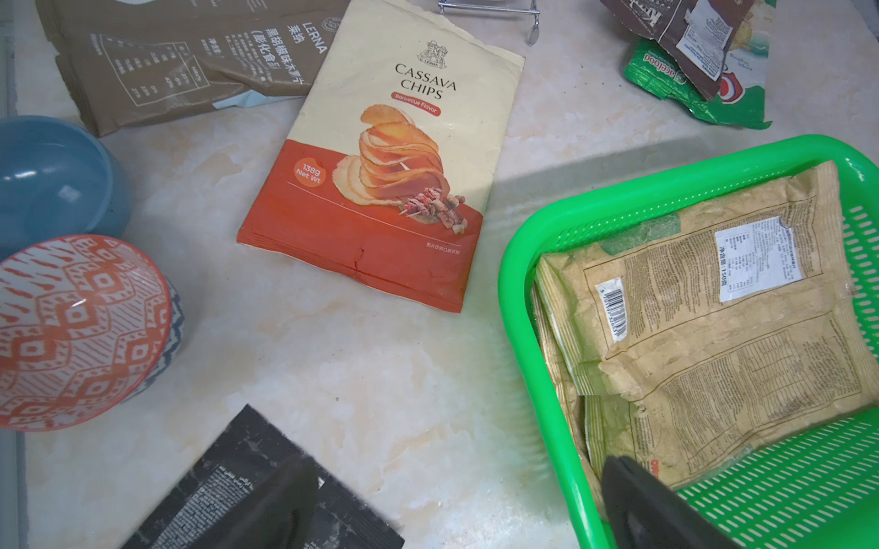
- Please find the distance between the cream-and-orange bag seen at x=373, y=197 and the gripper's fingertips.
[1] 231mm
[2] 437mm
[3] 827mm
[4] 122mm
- [1]
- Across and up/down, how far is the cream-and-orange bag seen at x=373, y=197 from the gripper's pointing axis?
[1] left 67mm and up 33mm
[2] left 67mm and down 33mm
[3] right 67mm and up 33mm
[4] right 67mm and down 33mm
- [1]
